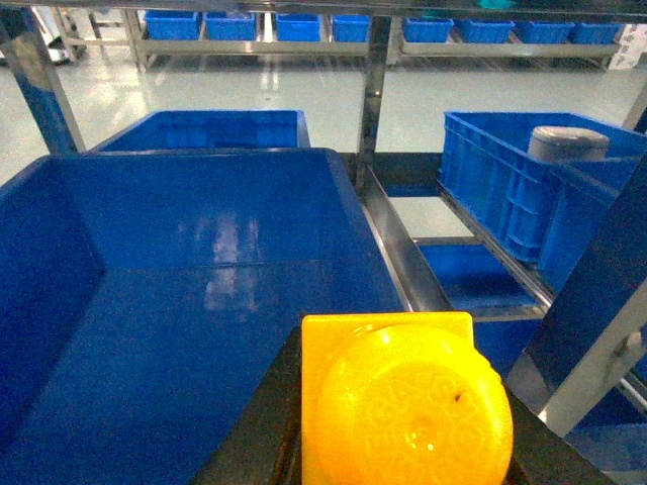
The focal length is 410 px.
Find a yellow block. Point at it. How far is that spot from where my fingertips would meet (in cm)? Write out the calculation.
Where the fingertips would meet: pixel (366, 344), depth ≈ 10.0 cm
Yellow block: pixel (404, 405), depth ≈ 6.1 cm
Ahead = object depth − fingertip depth = 6.1 − 10.0 = -3.9 cm
Right of the fingertips ≈ 0.2 cm
Down from the fingertips ≈ 0.0 cm
Distance = √(ahead² + right² + down²) = √((-3.9)² + 0.2² + 0.0²) = 3.9 cm
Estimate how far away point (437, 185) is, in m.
1.03
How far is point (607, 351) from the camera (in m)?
0.26
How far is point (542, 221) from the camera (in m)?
0.61
